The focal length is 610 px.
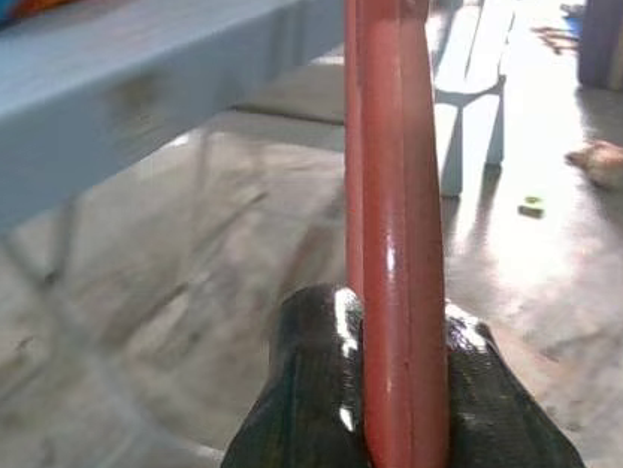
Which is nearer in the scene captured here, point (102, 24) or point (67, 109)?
point (67, 109)

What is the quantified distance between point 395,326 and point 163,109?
0.28m

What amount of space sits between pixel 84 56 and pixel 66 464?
0.79 m

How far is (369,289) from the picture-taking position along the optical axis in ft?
0.22

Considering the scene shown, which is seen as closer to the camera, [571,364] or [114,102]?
[114,102]

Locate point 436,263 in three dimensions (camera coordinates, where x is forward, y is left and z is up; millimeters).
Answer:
(67, -14, -3)

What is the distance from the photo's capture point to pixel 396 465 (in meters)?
0.06

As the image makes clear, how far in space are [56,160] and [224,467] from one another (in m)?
0.23

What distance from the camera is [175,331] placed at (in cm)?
113.4

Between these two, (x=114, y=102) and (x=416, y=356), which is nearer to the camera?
(x=416, y=356)

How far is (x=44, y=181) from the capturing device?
0.873ft

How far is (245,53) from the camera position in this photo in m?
0.38

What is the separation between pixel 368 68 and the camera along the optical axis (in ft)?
0.26

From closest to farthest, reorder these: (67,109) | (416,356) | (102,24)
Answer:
(416,356), (67,109), (102,24)

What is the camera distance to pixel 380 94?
0.07 meters

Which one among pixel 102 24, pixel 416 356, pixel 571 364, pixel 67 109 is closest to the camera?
pixel 416 356

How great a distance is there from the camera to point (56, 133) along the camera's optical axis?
0.27m

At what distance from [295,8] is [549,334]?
3.000ft

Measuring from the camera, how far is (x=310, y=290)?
82mm

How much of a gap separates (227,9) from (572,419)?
2.862 feet

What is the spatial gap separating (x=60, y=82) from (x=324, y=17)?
23.6cm

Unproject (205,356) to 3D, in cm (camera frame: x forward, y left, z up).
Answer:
(108.2, 18.9, -22.0)

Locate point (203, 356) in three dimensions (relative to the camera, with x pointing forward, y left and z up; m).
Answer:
(1.082, 0.191, -0.219)
